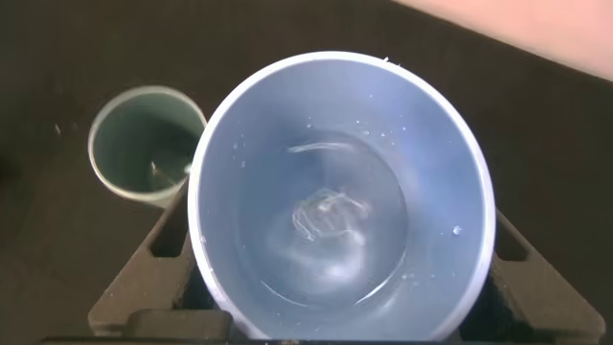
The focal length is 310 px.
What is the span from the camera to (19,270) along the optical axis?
0.840 feet

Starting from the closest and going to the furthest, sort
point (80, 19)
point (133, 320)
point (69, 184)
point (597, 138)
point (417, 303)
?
point (133, 320) → point (417, 303) → point (69, 184) → point (80, 19) → point (597, 138)

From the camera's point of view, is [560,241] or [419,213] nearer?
[419,213]

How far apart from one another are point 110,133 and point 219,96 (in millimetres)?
129

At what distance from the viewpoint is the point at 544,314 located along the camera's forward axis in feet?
0.215

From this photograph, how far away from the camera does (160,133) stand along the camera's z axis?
0.250m

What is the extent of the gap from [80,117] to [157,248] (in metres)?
0.283

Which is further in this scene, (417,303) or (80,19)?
(80,19)

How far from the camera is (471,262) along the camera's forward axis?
2.99 inches

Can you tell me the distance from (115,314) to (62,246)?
262 millimetres

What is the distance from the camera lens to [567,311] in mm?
66

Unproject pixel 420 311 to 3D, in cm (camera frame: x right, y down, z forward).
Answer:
(3.1, 3.6, 8.2)

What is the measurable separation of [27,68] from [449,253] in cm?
39.6

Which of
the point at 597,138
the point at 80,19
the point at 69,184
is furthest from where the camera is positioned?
the point at 597,138

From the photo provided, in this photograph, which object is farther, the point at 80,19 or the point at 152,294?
the point at 80,19

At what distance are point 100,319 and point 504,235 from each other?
0.330ft

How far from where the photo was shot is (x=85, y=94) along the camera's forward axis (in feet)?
0.979

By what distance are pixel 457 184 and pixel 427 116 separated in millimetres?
21

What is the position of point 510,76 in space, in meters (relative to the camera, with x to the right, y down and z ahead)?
(0.245, -0.118, 0.365)

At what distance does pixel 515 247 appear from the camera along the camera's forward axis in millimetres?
82

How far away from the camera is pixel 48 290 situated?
10.02 inches

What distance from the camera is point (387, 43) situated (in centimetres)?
35.3

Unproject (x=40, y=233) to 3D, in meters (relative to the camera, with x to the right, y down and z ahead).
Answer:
(-0.227, 0.049, 0.264)
